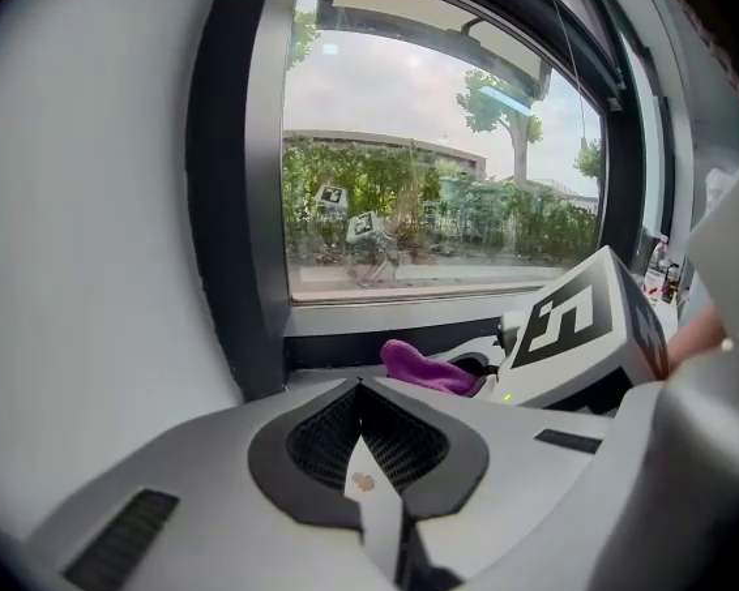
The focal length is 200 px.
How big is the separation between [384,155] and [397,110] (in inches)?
2.98

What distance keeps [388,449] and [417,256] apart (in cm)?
27.6

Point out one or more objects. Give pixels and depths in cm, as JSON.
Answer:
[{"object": "cloth", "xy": [427, 369], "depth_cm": 16.9}]

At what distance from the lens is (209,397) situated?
0.11 m

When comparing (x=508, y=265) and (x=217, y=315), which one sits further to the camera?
(x=508, y=265)

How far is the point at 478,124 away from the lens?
242mm

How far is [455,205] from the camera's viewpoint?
291 millimetres

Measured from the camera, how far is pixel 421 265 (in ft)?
1.05

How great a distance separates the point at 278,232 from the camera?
196 mm

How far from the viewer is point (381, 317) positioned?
0.26 m

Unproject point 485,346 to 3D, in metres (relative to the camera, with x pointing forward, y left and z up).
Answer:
(0.161, -0.102, -0.046)

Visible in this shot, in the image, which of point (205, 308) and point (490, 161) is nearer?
point (205, 308)

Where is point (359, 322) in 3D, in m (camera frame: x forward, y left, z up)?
(0.243, 0.012, -0.034)

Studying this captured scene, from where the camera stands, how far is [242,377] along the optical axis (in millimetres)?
157

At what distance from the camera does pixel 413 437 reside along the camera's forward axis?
0.220 feet

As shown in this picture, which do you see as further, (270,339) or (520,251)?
(520,251)

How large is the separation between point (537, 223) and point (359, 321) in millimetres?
432

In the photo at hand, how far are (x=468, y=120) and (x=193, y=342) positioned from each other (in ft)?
1.46
